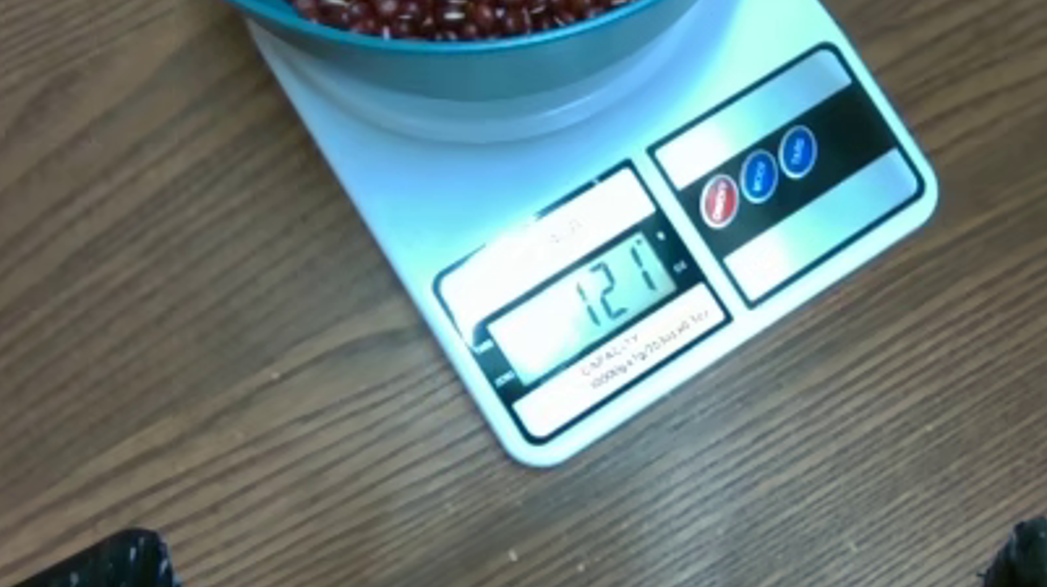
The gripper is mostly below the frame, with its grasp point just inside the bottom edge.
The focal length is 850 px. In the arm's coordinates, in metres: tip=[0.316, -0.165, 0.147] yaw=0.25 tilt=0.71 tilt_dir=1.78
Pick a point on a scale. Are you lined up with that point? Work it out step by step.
Scale: pixel (852, 202)
Going straight down, the gripper lands at: (573, 533)
Error right in the picture ≈ 0.081 m
Error up in the picture ≈ 0.095 m
Picture right, in the arm's axes = (cos(yaw), sin(yaw)) = (cos(0.25), sin(0.25)) = (0.969, 0.247)
Picture up, in the arm's axes = (-sin(yaw), cos(yaw)) = (-0.247, 0.969)
Move = error right × picture right + error up × picture up = 0.081 × (0.969, 0.247) + 0.095 × (-0.247, 0.969) = (0.055, 0.112) m
Goal = tip + move = (0.316, -0.165) + (0.055, 0.112) = (0.371, -0.053) m
Distance to move = √(0.055² + 0.112²) = 0.125 m
Lined up (within 0.02 m)? 0.125 ≥ 0.02, so no
